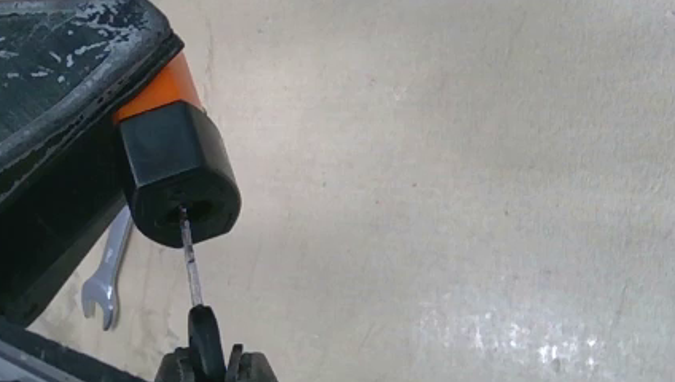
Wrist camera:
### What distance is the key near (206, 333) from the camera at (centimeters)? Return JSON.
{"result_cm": 13.4}

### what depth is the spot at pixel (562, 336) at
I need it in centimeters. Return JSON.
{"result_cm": 27.0}

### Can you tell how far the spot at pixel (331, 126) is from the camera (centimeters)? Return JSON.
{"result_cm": 31.9}

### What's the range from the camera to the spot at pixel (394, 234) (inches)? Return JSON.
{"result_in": 12.1}

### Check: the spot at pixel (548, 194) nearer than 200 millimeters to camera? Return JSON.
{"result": false}

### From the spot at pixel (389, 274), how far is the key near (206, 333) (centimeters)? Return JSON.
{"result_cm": 18.4}

